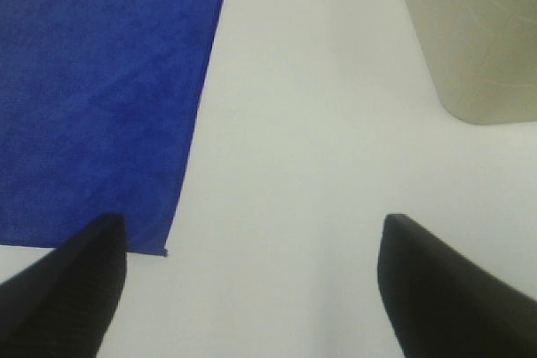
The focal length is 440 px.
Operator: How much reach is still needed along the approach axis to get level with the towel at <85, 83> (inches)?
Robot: Around 12.3 in forward.
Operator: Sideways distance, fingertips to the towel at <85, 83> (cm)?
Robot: It comes to 15.2 cm to the left.
